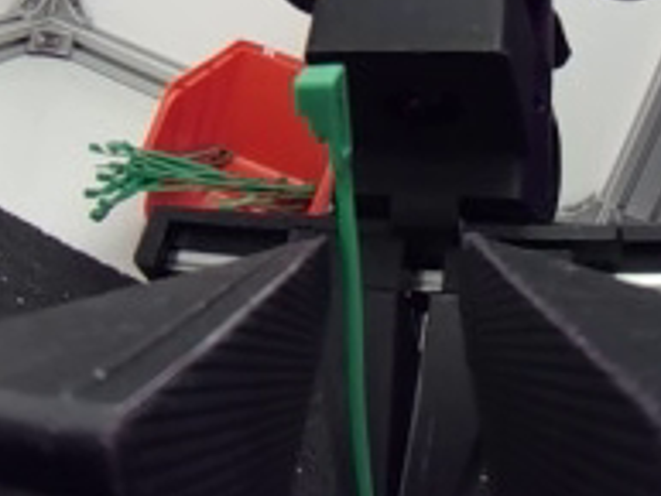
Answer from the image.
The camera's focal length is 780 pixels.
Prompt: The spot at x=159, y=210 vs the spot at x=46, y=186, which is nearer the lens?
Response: The spot at x=159, y=210.

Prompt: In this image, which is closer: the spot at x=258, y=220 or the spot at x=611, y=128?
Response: The spot at x=258, y=220.

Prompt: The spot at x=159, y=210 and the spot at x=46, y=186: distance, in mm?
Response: 454 millimetres.

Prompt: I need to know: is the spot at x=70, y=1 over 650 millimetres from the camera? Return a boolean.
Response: True

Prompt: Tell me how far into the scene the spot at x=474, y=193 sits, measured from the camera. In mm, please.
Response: 176 millimetres.

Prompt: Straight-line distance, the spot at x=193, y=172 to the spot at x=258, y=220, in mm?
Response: 390 millimetres.

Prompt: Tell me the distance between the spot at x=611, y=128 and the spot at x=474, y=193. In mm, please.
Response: 700 millimetres.

